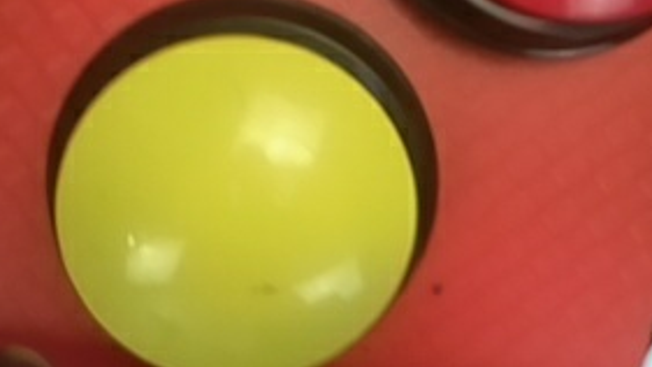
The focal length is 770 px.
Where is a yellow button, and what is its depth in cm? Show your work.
Location: (235, 191)
Edge pixels: (122, 72), (349, 345)
Size in pixels = sqrt((349 - 122)**2 + (345 - 72)**2) = 355 px
Actual size ~ 6.8 cm
Depth = focal length * actual size / size in pixels = 770 * 6.8 / 355 = 14.7 cm
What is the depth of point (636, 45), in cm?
18.2
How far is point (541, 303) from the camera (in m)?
0.188
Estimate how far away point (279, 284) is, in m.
0.144
